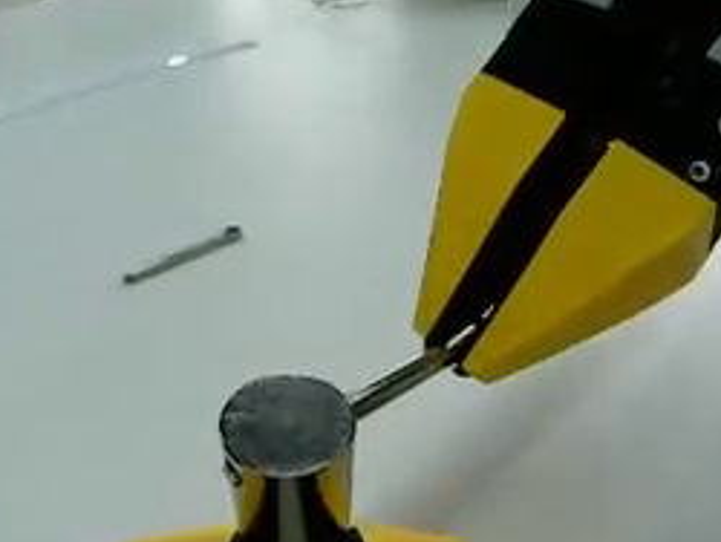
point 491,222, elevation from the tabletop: 0.079 metres
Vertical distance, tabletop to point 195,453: 0.000 metres
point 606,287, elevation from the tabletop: 0.079 metres
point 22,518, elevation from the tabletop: 0.000 metres
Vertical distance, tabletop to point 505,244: 0.075 metres
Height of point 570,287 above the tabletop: 0.077 metres
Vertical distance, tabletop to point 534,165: 0.089 metres
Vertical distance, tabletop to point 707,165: 0.097 metres
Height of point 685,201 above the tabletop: 0.093 metres
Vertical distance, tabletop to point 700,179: 0.095 metres
